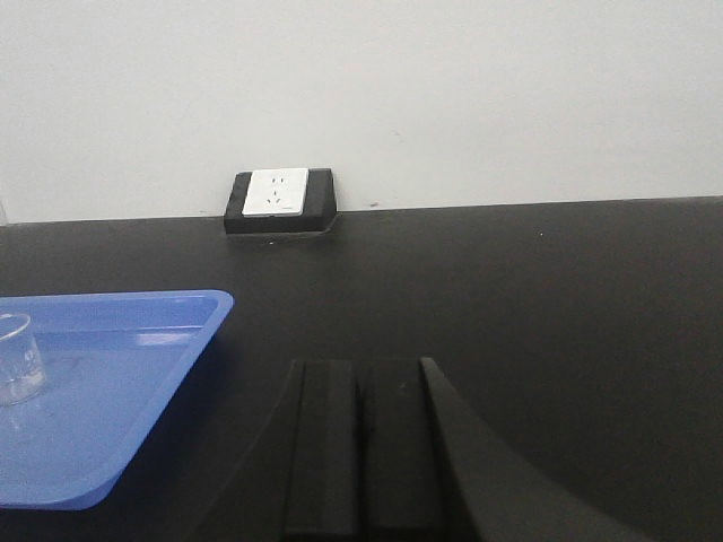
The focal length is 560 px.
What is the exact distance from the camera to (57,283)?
683 millimetres

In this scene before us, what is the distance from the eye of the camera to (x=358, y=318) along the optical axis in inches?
20.81

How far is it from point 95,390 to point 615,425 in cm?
39.2

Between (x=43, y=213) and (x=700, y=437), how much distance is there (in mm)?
983

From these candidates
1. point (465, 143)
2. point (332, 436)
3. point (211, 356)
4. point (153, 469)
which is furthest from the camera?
point (465, 143)

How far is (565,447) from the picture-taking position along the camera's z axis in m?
0.350

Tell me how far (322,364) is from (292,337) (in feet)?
1.324

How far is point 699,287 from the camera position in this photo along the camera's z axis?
0.525 metres

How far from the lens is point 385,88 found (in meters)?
0.790

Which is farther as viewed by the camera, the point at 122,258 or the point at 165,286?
the point at 122,258

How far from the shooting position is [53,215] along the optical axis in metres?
0.954

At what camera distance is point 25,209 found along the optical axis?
96.0 cm

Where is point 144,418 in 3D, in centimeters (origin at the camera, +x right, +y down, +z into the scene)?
(-14.1, 10.8, 36.6)

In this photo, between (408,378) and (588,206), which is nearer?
(408,378)

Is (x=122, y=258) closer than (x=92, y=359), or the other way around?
(x=92, y=359)

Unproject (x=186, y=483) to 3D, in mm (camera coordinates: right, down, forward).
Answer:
(-108, 143, 348)

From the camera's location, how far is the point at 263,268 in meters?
0.671

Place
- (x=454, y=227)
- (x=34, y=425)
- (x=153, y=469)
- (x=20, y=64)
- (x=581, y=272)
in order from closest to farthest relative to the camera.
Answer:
(x=153, y=469), (x=34, y=425), (x=581, y=272), (x=454, y=227), (x=20, y=64)

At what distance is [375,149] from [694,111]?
42.6 cm

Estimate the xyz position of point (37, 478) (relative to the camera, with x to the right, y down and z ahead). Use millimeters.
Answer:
(-211, 147, 367)

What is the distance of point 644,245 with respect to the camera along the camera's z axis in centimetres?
63.1

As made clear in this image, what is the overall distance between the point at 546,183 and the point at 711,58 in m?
0.249

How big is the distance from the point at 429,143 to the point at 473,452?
0.754 metres
